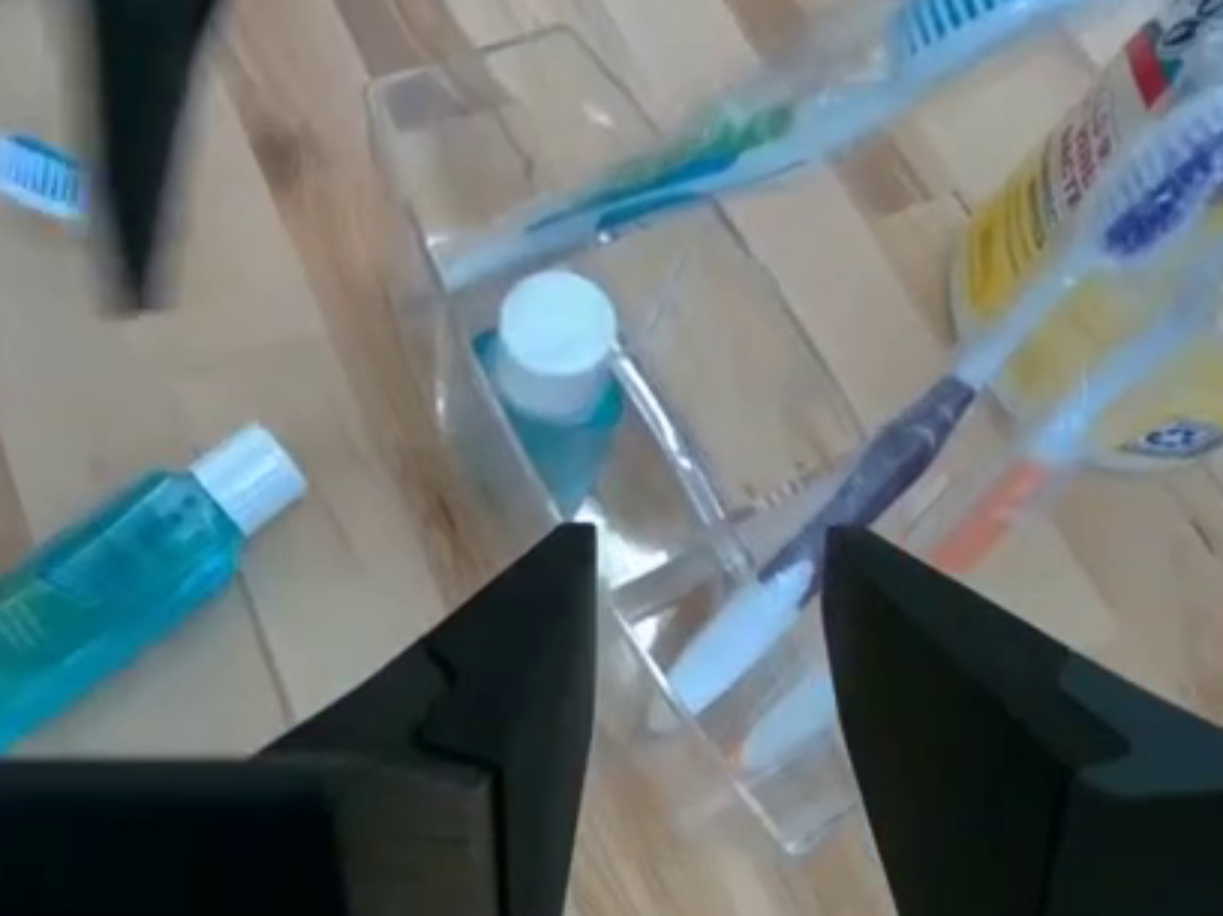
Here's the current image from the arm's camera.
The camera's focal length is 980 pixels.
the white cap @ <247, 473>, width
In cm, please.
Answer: Approximately 1.9 centimetres
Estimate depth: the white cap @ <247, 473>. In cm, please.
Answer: Approximately 24.1 centimetres
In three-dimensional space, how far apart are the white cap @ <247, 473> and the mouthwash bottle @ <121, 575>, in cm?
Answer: Approximately 3.6 centimetres
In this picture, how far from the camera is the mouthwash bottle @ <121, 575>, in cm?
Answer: Approximately 22.6 centimetres
